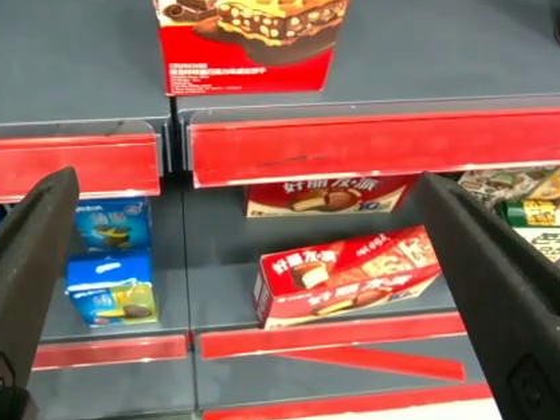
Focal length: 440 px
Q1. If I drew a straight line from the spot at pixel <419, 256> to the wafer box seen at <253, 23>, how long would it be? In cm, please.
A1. 41.4

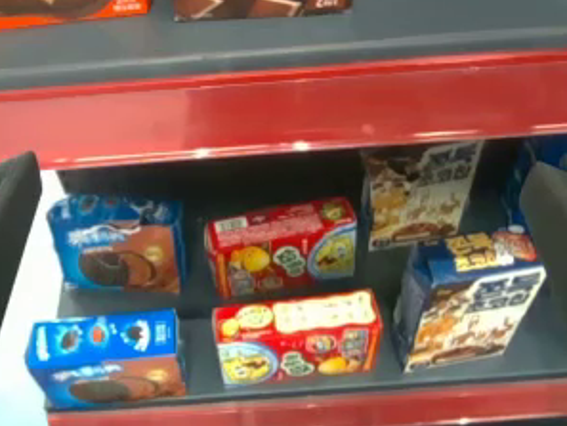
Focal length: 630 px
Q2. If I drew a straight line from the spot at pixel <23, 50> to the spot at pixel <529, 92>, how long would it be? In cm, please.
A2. 23.4

